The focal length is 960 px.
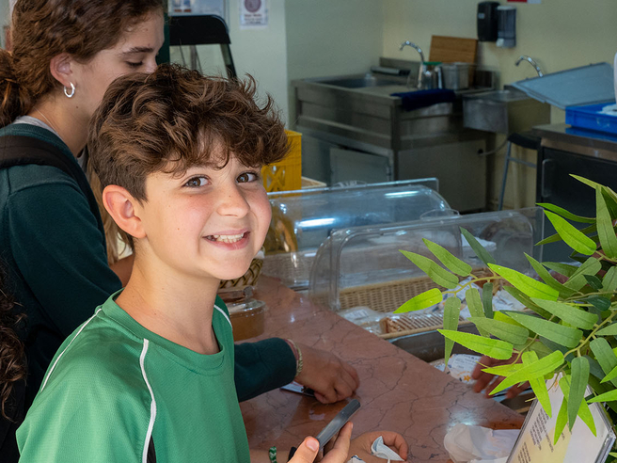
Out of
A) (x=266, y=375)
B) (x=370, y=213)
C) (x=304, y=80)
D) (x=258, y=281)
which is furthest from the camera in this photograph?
(x=304, y=80)

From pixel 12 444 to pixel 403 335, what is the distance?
1.26 metres

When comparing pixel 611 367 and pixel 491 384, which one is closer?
pixel 611 367

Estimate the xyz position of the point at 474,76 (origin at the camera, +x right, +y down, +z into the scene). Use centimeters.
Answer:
(131, -124, 793)

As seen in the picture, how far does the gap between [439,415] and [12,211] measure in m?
0.93

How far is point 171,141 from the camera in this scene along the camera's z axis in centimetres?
120

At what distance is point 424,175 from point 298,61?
1.94 meters

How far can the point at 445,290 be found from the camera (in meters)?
1.14

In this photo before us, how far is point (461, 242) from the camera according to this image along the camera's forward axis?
3.01 metres

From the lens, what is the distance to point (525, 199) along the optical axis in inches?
294

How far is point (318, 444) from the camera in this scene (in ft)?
3.90

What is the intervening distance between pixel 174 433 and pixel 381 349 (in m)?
1.21

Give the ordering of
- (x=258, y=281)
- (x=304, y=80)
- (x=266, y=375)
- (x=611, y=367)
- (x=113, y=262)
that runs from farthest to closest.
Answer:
(x=304, y=80) → (x=258, y=281) → (x=113, y=262) → (x=266, y=375) → (x=611, y=367)

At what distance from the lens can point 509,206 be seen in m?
7.58

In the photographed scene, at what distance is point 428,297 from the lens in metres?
1.08

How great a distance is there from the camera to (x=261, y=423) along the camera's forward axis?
1.90 metres

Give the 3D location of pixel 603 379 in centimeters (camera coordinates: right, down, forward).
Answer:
(29, 15, 101)

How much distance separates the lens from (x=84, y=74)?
70.2 inches

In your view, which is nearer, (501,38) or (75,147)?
(75,147)

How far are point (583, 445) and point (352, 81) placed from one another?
26.2 feet

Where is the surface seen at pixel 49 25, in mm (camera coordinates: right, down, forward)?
(-487, -387, 1765)

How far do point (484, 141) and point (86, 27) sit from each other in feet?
20.2

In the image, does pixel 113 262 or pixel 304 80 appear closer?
pixel 113 262
